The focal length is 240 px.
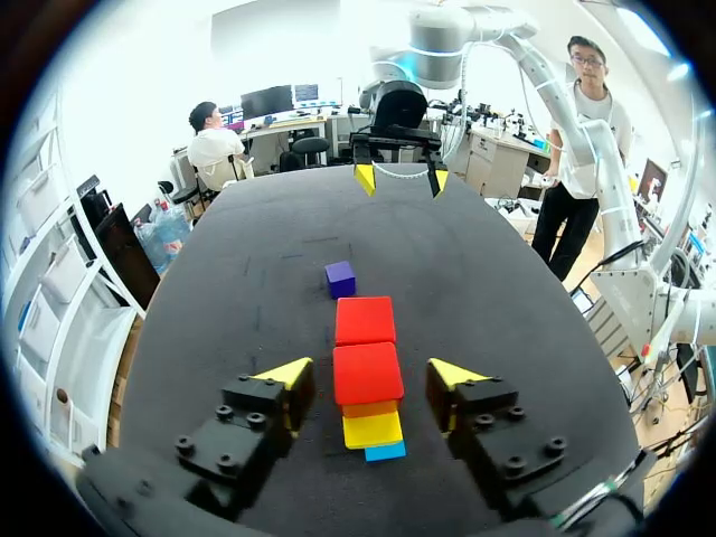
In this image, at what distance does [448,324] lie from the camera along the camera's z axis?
0.26 metres

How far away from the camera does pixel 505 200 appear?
1736 mm

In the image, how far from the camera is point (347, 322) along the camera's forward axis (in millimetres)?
122

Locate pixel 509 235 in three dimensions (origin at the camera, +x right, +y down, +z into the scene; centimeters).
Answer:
(27.6, -7.5, 40.0)

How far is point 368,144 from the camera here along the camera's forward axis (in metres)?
0.30

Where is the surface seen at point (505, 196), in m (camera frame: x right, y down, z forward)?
(1.213, -0.688, 1.769)

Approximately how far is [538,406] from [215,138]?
2.12m

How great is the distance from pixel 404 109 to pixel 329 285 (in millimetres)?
259

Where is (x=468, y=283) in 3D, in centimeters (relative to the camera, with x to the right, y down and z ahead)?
(13.8, 1.4, 30.8)

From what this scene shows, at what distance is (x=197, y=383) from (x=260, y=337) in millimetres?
98

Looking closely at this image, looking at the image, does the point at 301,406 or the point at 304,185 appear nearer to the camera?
the point at 301,406

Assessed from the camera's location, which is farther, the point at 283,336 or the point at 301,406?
the point at 283,336

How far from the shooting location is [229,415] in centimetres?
5.9

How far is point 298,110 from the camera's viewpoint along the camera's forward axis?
2.13 m

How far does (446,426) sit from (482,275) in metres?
0.28

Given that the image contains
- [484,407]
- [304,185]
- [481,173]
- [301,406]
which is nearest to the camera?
[484,407]

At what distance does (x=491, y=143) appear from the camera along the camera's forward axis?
1.48m

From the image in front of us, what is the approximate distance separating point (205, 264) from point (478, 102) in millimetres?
2345

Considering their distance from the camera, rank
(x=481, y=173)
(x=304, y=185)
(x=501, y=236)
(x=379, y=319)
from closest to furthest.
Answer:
1. (x=379, y=319)
2. (x=501, y=236)
3. (x=304, y=185)
4. (x=481, y=173)

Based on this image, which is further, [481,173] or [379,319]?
[481,173]

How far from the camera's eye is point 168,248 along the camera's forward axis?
1.39 m

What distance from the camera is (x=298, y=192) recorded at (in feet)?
1.67

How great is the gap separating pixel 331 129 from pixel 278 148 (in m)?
0.68
